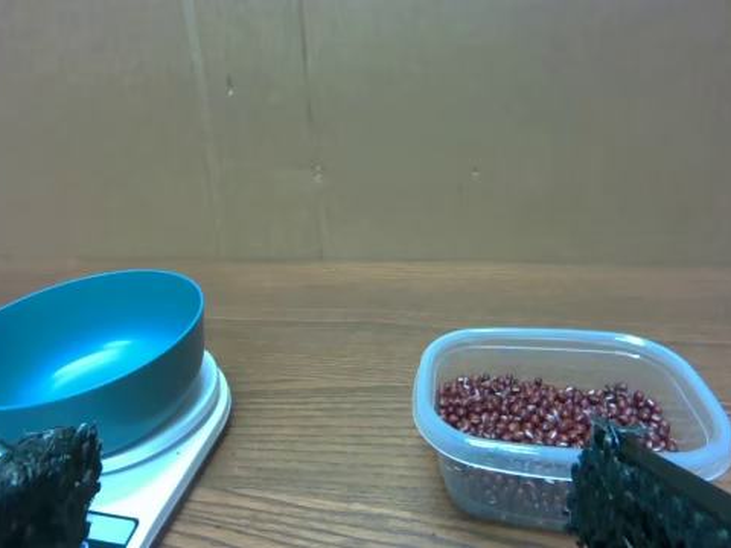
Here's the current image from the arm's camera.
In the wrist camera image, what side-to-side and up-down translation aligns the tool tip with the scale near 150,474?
left: 12.4 cm and down: 17.7 cm
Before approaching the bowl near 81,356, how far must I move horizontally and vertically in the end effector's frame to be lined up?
left: 21.2 cm and down: 15.5 cm
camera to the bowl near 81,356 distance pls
39.4 cm
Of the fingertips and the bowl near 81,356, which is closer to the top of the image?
the bowl near 81,356
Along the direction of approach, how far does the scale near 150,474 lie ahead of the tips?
15.9 cm
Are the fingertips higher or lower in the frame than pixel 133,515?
higher
